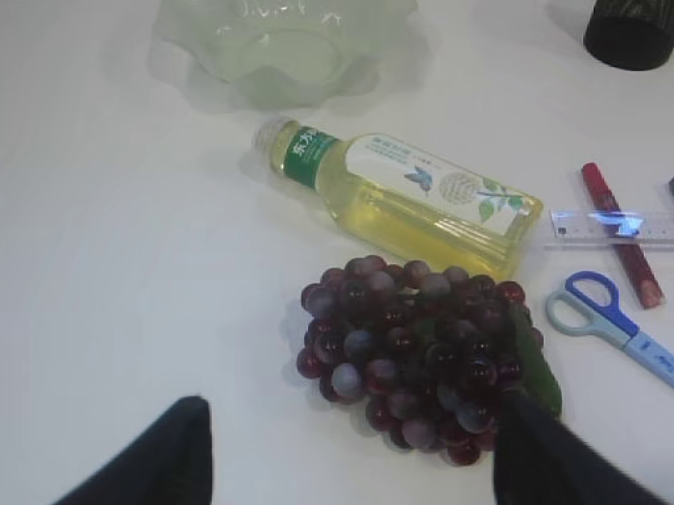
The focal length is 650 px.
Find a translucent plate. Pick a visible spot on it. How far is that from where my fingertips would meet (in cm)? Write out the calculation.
Where the fingertips would meet: at (353, 440), depth ≈ 12.0 cm
Translucent plate: at (286, 37), depth ≈ 61.2 cm
Forward = object depth - fingertip depth = 61.2 - 12.0 = 49.2 cm
Right of the fingertips ≈ -5.4 cm
Down from the fingertips ≈ -25.0 cm
Straight-line distance = sqrt(forward^2 + right^2 + down^2) = sqrt(49.2^2 + (-5.4)^2 + (-25.0)^2) = 55.5 cm
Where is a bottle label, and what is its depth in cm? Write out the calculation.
Location: (407, 171)
Opposite edges: (350, 147), (517, 217)
Size in pixels = sqrt((517 - 350)^2 + (217 - 147)^2) = 181 px
Real size ≈ 11.9 cm
Distance from the camera = focal length * real size / size in pixels = 650 * 11.9 / 181 = 42.7 cm
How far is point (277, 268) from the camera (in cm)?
44.6
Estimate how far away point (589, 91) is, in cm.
57.7
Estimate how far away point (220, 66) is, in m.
0.57
